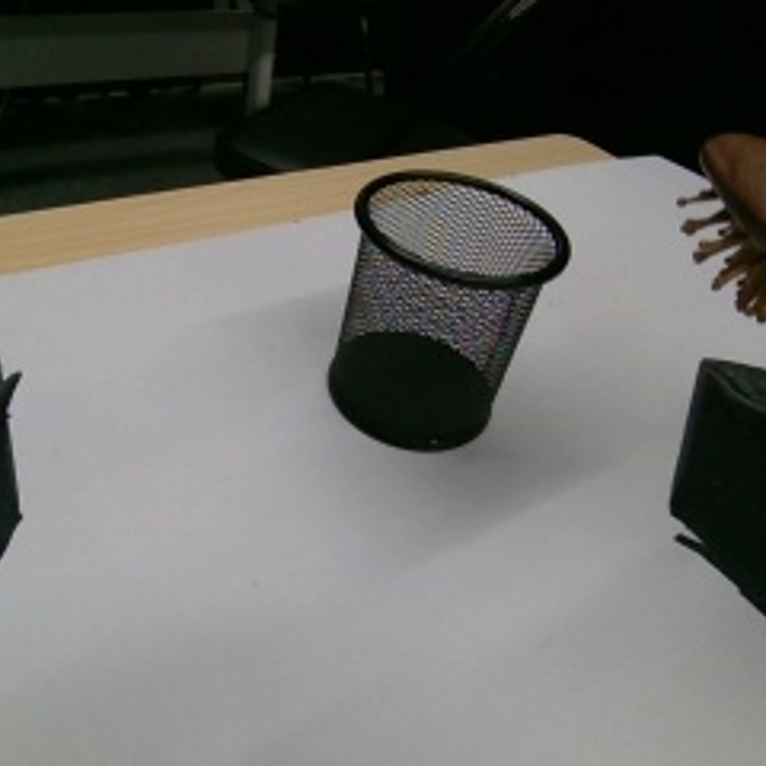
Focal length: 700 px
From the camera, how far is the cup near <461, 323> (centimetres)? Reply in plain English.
Seen from the camera, the cup near <461, 323> lies at a depth of 27 centimetres.
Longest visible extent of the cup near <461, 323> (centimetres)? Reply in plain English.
The longest visible dimension of the cup near <461, 323> is 13 centimetres.
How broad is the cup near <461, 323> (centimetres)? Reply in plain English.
The cup near <461, 323> is roughly 8 centimetres across.
